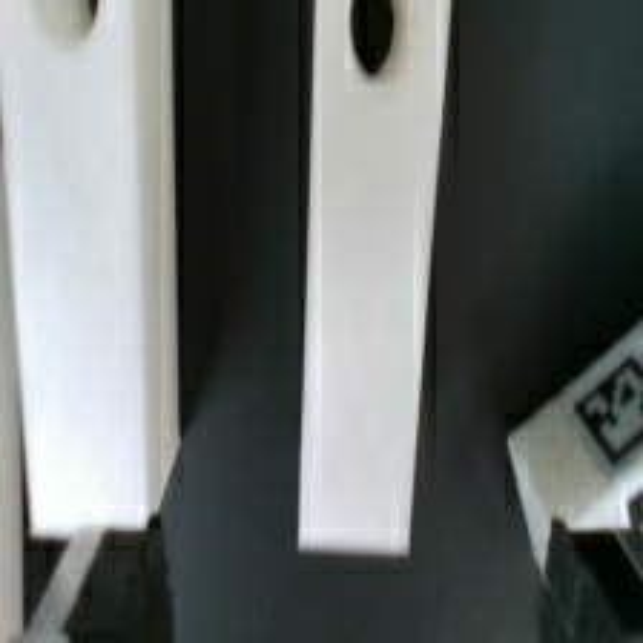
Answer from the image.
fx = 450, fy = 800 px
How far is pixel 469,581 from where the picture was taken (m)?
0.162 meters
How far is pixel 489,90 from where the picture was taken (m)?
0.135 meters
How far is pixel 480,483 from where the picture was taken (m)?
0.156 meters
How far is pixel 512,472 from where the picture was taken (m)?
0.156 meters
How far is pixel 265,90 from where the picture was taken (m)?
0.132 meters
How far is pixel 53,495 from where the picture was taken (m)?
0.116 meters
